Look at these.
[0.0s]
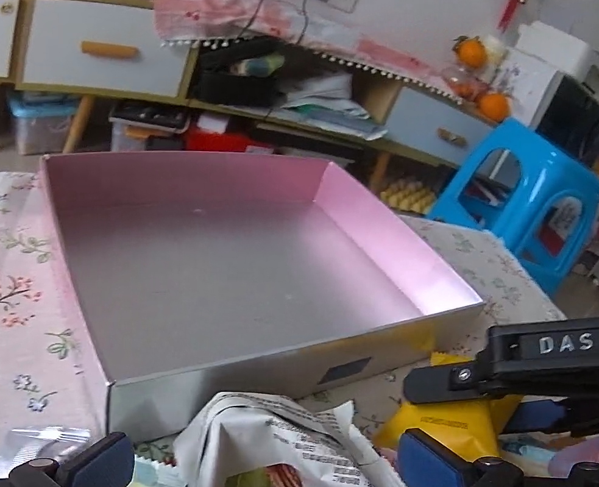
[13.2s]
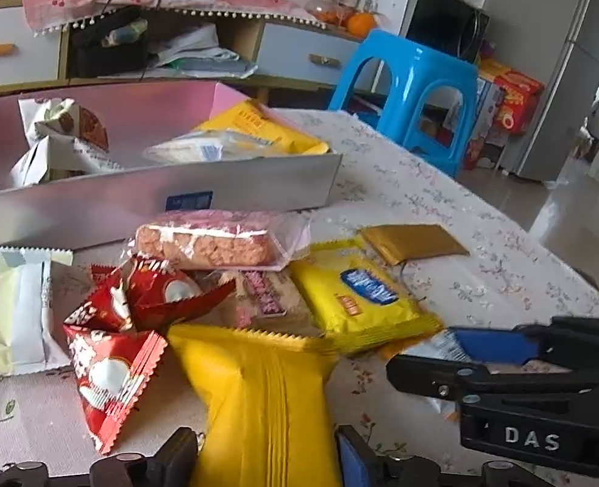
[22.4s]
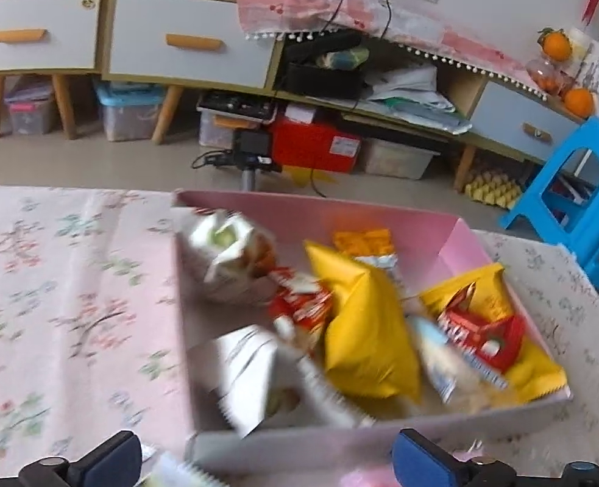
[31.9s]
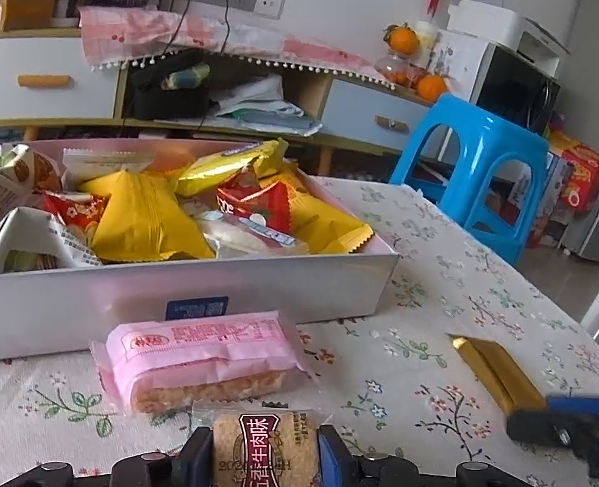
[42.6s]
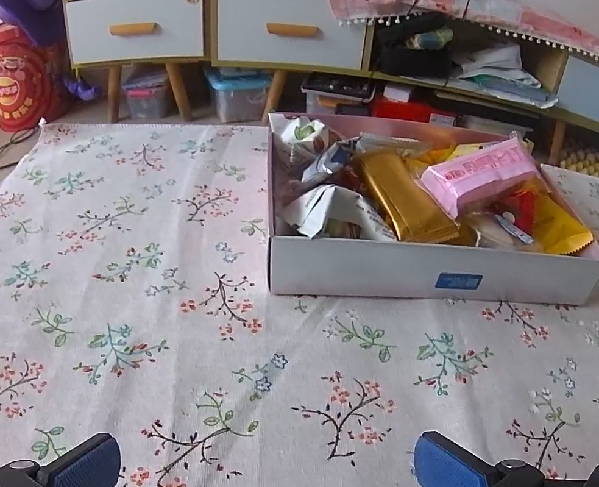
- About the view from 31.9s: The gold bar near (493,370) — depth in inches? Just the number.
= 10.2
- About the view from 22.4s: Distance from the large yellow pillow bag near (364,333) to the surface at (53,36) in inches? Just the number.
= 37.4
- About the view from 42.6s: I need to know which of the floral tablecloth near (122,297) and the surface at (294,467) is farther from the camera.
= floral tablecloth near (122,297)
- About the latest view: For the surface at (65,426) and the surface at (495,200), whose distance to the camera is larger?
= surface at (495,200)
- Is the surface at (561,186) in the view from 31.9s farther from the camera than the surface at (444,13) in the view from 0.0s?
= yes
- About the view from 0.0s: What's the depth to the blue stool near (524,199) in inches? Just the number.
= 40.7
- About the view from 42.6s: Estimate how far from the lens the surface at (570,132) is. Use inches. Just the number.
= 47.9
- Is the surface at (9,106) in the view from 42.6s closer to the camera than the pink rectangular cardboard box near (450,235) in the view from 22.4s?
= no
